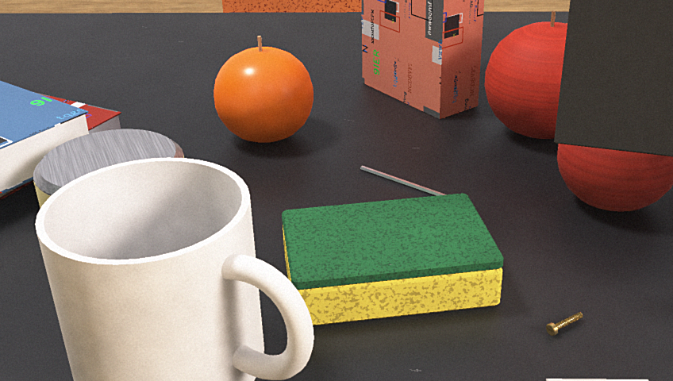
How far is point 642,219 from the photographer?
17.81 inches

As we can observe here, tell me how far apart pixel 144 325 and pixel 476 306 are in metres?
0.16

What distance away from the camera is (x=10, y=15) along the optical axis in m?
0.84

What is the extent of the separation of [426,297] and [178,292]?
12.9cm

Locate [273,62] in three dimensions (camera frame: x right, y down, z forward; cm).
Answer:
(-4.1, -8.4, 52.2)

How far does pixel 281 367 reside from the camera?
312 mm

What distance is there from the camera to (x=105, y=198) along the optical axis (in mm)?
355

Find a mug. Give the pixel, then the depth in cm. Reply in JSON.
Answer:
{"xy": [167, 294], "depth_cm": 29.5}

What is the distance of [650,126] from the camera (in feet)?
1.11

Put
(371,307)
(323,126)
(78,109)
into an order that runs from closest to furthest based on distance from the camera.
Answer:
(371,307)
(78,109)
(323,126)

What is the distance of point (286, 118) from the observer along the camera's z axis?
52.5 cm

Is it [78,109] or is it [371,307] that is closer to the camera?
[371,307]

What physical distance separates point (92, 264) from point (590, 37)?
0.22m

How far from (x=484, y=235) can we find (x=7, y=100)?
326 mm

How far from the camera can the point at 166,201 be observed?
36.6 centimetres

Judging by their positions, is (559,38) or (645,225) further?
(559,38)

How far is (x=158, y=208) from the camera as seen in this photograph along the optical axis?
1.207 feet

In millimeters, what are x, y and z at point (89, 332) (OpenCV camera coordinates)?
(-95, 54, 306)
